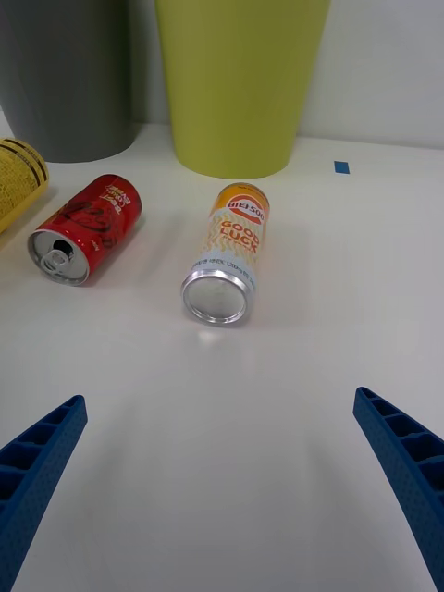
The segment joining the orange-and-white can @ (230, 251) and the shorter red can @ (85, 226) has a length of 5 in.
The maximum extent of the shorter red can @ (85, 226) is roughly 4 in.
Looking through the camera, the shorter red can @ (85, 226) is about 11 in away.
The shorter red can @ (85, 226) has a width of 2 in.
